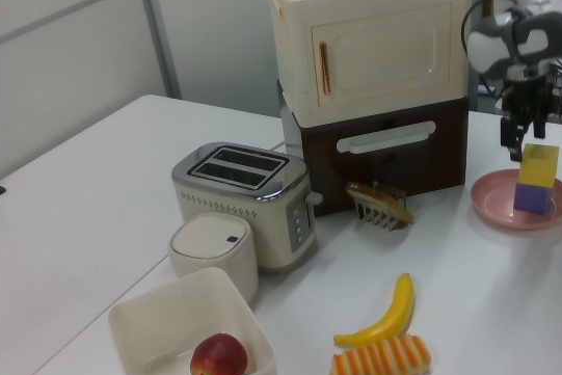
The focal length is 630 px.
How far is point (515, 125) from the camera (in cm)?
114.7
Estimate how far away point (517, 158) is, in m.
1.19
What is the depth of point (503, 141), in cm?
117.1
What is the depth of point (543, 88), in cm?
113.9
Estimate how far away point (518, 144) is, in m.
1.17
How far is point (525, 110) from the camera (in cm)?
116.3
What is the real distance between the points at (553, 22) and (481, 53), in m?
0.17
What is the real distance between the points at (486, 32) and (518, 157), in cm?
31.7
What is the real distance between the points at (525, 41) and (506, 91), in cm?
28.7
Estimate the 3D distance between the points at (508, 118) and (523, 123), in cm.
4.3
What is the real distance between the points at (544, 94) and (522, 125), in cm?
7.0
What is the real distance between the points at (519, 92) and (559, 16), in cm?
33.0
